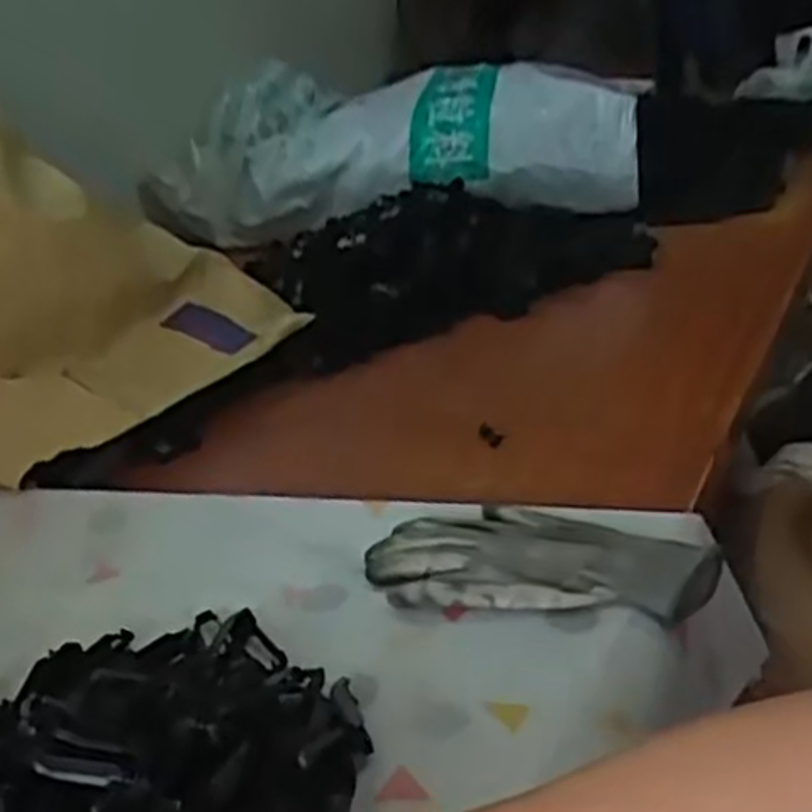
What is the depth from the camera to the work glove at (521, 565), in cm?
69.3
